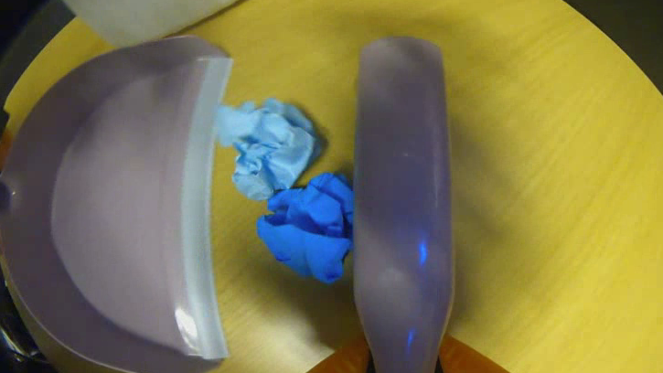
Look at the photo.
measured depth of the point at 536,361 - 11.1cm
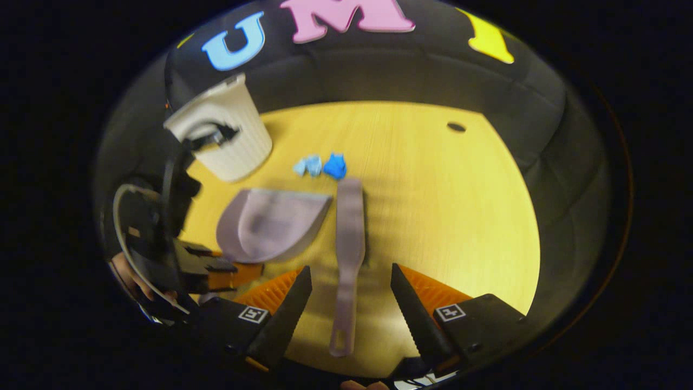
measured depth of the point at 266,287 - 10.3cm
